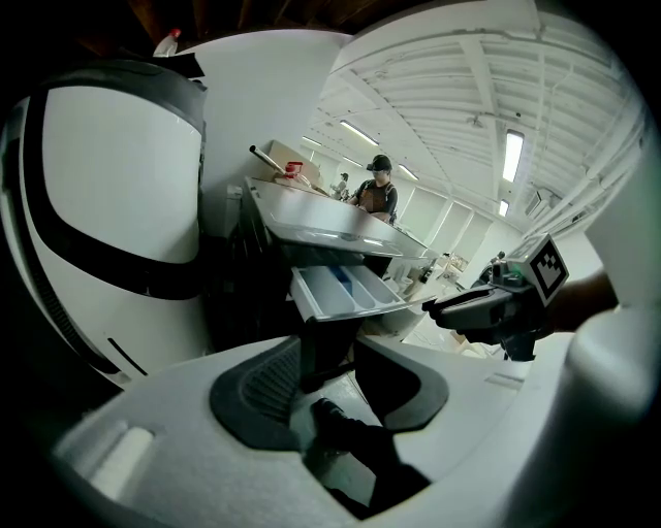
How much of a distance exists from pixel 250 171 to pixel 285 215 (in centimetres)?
142.5

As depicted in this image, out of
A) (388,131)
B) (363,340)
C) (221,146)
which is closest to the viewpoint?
(363,340)

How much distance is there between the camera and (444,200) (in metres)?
4.676

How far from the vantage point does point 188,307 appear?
0.987ft

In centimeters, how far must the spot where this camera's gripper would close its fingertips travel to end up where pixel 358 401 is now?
97.7

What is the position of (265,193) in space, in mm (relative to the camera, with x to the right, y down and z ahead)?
(-160, -169, 355)

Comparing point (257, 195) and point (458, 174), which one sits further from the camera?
point (458, 174)

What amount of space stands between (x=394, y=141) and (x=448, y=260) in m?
3.860

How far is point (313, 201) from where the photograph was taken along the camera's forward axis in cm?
47.0

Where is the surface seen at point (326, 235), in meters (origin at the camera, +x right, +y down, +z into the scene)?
(-0.005, -0.038, 0.227)

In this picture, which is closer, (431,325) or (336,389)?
(336,389)

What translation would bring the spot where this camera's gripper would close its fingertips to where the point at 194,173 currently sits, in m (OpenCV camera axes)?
(-0.319, -0.255, 0.152)

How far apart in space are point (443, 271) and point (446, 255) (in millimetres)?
568

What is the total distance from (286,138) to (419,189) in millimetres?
5580

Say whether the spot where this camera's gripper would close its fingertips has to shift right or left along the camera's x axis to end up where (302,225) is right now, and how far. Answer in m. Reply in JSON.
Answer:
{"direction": "left", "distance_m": 0.050}

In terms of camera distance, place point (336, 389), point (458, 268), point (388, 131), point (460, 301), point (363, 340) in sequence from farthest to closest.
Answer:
point (458, 268), point (388, 131), point (336, 389), point (460, 301), point (363, 340)

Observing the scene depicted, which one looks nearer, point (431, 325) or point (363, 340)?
point (363, 340)

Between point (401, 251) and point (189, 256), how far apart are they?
1.563 feet

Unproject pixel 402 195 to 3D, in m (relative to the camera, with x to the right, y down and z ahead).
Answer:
(2.734, -2.497, 5.344)

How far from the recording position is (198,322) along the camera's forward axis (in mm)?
359

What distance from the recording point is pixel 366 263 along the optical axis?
27.4 cm

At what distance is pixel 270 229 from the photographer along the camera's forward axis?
176mm

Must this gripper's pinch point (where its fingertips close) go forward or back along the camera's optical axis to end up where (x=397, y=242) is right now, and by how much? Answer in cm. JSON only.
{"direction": "forward", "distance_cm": 28.1}

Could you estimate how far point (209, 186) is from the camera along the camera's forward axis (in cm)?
109.5

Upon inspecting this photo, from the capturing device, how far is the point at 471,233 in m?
4.326

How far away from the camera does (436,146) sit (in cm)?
261.2

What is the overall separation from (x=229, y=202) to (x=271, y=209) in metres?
0.921
